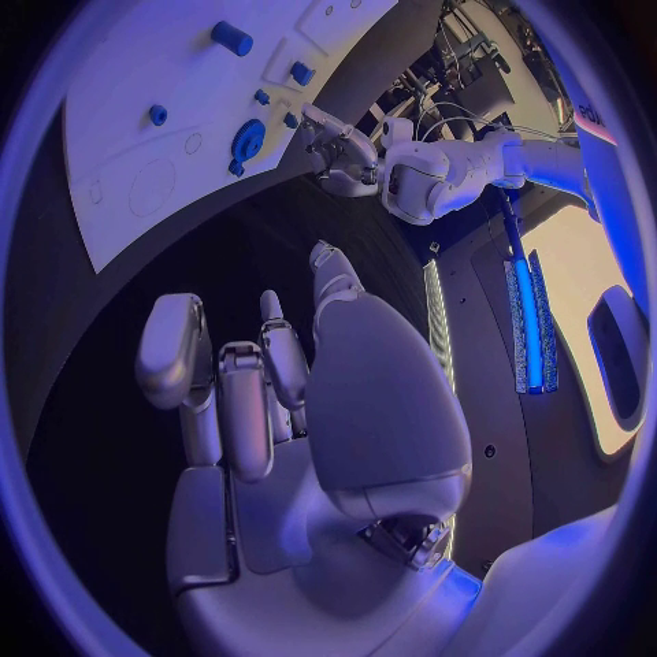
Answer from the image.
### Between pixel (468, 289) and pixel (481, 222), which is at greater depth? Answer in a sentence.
Of pixel (468, 289) and pixel (481, 222), the more remote from the camera is pixel (481, 222).

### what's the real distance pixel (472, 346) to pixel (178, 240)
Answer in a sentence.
As the crow flies, pixel (472, 346) to pixel (178, 240) is 1.92 m.

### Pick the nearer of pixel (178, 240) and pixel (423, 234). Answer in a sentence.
Comparing pixel (178, 240) with pixel (423, 234), the nearer to the camera is pixel (178, 240).

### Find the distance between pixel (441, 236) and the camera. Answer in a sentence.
The z-distance from the camera to pixel (441, 236) is 2.36 m.

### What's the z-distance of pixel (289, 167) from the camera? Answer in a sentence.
The depth at pixel (289, 167) is 0.44 m.

